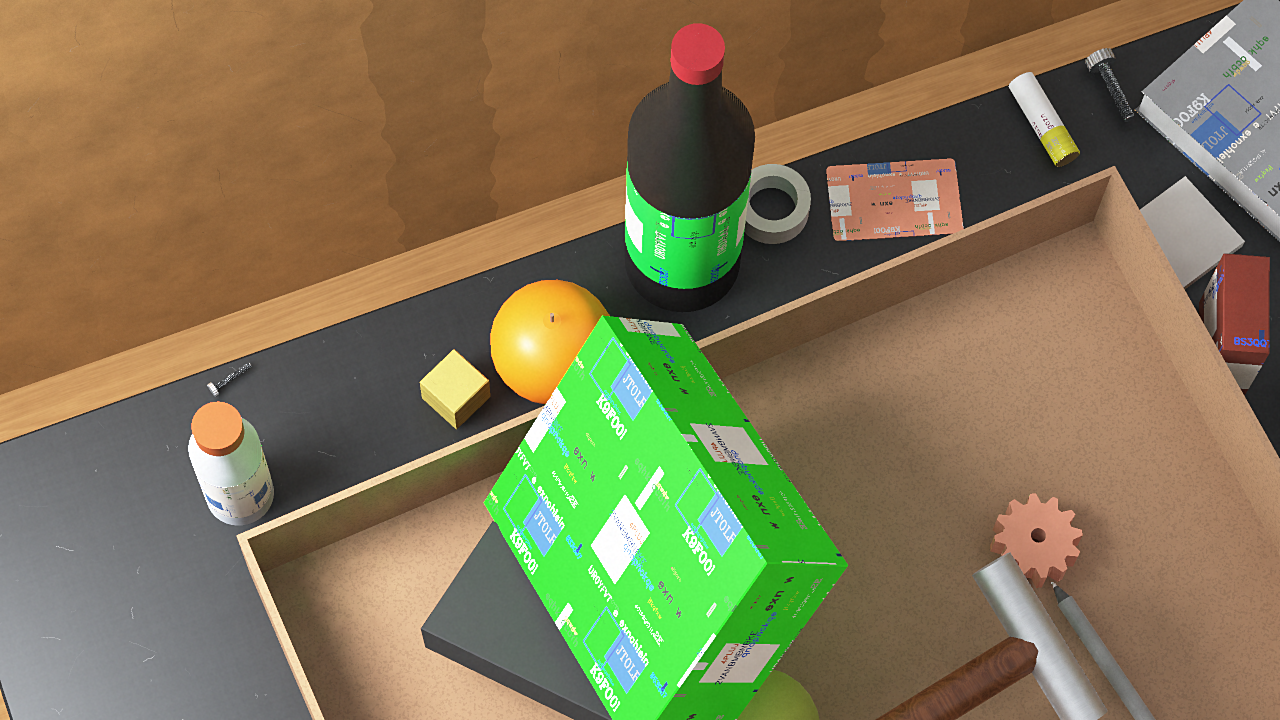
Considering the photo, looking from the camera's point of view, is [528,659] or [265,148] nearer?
[528,659]

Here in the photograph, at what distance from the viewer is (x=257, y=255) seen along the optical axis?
8.204ft

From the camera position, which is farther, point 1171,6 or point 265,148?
point 1171,6

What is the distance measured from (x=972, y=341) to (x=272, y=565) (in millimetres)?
471

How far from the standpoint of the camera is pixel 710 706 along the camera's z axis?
1.718 meters

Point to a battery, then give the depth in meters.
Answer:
(1044, 119), 1.972 meters

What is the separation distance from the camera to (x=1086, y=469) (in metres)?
1.899

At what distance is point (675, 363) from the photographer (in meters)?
1.763

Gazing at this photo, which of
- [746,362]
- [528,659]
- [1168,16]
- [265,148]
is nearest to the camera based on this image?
[528,659]

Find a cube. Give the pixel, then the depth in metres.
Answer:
(455, 389), 1.882 metres

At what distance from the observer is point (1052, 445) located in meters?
1.905

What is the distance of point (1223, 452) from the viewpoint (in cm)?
190.3

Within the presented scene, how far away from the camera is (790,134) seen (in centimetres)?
265.8

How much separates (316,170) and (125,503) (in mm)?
572

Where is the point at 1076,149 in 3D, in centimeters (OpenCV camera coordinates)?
(28.8, -13.9, 196.6)

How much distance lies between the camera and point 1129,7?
8.890 ft

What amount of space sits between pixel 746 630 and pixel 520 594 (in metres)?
0.176

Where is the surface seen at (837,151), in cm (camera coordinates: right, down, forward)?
(13.1, -13.9, 198.0)

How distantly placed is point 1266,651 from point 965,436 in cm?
23.1
